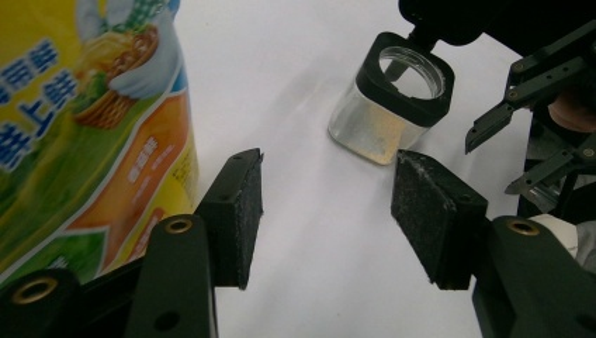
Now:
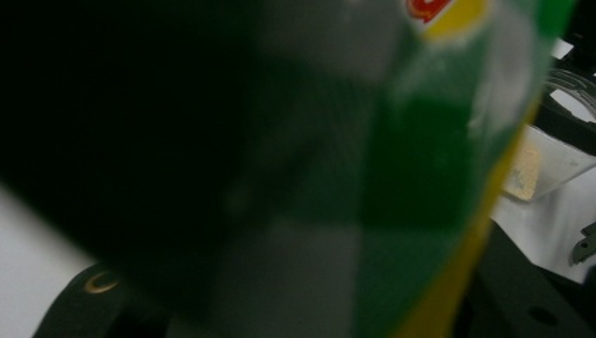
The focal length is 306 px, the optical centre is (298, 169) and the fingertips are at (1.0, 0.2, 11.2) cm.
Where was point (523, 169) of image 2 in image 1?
[387, 137]
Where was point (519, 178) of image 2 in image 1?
[382, 145]
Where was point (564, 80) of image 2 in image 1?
[410, 58]
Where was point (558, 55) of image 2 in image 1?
[404, 33]
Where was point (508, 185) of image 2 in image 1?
[371, 152]
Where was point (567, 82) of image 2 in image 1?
[412, 59]
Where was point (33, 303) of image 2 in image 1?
out of view
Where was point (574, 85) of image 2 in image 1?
[416, 61]
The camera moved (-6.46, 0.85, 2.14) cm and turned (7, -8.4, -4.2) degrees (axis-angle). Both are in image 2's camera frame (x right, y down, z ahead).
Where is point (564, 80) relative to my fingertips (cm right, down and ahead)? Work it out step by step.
In image 1: (410, 58)
Lens distortion: small
Without the rotation = (410, 58) rotated by (-7, 8.4, 4.2) degrees = (466, 103)
Shift in x = 466 − 564 = -98 px
Pixels from centre = 466 − 298 = 168 px
Depth = (focal length × move right − pixels from centre × move ahead) ÷ shift = (306 × (-6.46) − 168 × 2.14) ÷ (-98) = (-1976.76 − 359.52) ÷ (-98) = -2336.28 ÷ (-98) = 23.8 cm
Right of the camera ≈ 20.9 cm
Down from the camera ≈ -7.0 cm
From the fingertips = (right, down, depth) − fingertips = (20.9, -7.0, 23.8) − (1.0, 0.2, 11.2) = (19.9, -7.2, 12.6) cm
If I closed now, would that point be between the fingertips? no
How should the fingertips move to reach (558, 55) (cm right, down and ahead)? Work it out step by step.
In image 1: (404, 33)
Lens distortion: small
Without the rotation = (404, 33) rotated by (-7, 8.4, 4.2) degrees = (460, 78)
Shift in x = 460 − 558 = -98 px
Pixels from centre = 460 − 298 = 162 px
Depth = (focal length × move right − pixels from centre × move ahead) ÷ shift = (306 × (-6.46) − 162 × 2.14) ÷ (-98) = (-1976.76 − 346.68) ÷ (-98) = -2323.44 ÷ (-98) = 23.7 cm
Right of the camera ≈ 20.4 cm
Down from the camera ≈ -8.9 cm
From the fingertips = (right, down, depth) − fingertips = (20.4, -8.9, 23.7) − (1.0, 0.2, 11.2) = (19.4, -9.1, 12.5) cm
If I closed now, would that point be between the fingertips? no
